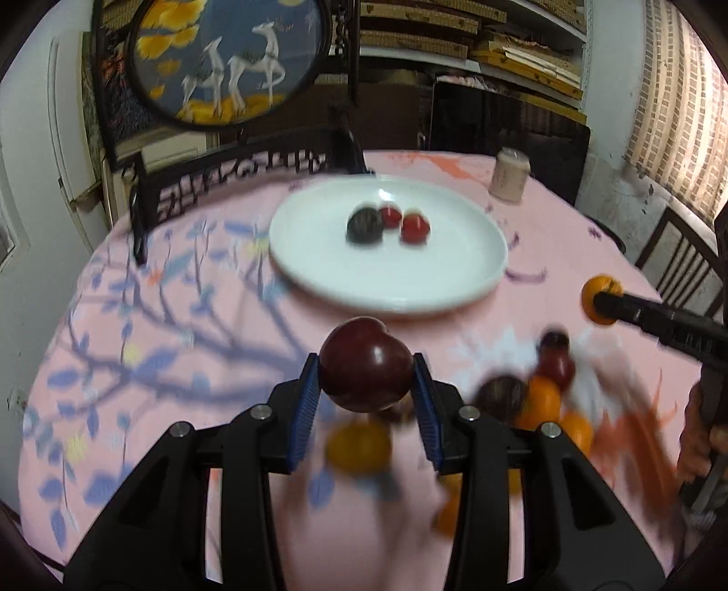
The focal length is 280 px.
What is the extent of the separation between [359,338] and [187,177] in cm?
38.4

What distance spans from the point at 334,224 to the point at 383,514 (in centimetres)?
30.1

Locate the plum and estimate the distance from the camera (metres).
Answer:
(364,363), 0.102 metres

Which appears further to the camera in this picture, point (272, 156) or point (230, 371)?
point (272, 156)

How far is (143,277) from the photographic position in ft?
0.866

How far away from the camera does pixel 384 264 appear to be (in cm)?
28.4

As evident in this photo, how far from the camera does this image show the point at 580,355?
0.209 metres

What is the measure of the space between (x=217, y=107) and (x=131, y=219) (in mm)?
192

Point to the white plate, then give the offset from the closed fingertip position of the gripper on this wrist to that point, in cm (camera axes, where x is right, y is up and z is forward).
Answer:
[454, 282], offset (9.0, 4.0, 13.7)

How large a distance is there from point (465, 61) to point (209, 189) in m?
1.204

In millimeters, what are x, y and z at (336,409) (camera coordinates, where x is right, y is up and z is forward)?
(-18, -83, 178)

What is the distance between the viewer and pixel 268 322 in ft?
0.746

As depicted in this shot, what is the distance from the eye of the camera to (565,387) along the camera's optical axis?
0.533 feet

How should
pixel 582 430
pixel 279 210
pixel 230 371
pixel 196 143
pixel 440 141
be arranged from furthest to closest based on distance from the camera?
pixel 440 141 → pixel 196 143 → pixel 279 210 → pixel 230 371 → pixel 582 430

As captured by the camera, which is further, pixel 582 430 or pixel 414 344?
pixel 414 344

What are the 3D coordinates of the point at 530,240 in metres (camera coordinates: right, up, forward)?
(0.239, 0.068, 0.348)

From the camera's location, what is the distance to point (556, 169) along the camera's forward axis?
139.3 centimetres

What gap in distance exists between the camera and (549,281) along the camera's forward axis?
285 millimetres

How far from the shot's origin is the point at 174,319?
0.735 feet
